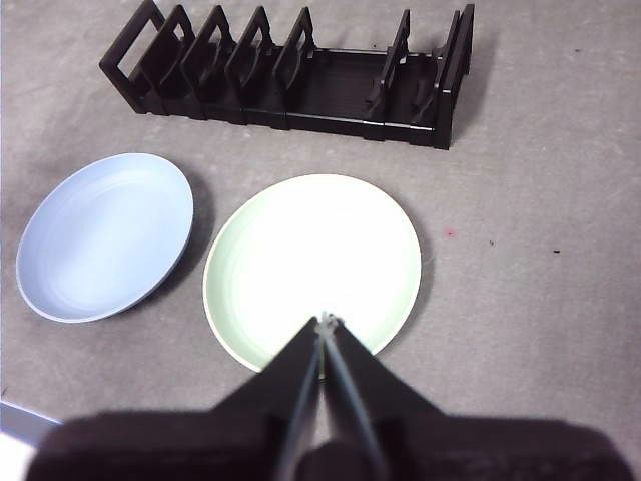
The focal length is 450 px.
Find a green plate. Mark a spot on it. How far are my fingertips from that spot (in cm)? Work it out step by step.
Where the fingertips would meet: pixel (328, 326), depth: about 13.4 cm
Green plate: pixel (312, 266), depth: about 43.2 cm
Ahead = object depth - fingertip depth = 43.2 - 13.4 = 29.8 cm
Right of the fingertips: about -1.5 cm
Down from the fingertips: about 0.0 cm
Total distance = sqrt(ahead^2 + right^2 + down^2) = sqrt(29.8^2 + (-1.5)^2 + 0.0^2) = 29.8 cm
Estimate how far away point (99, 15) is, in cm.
70.0
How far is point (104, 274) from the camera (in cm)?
47.5
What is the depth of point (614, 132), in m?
0.430
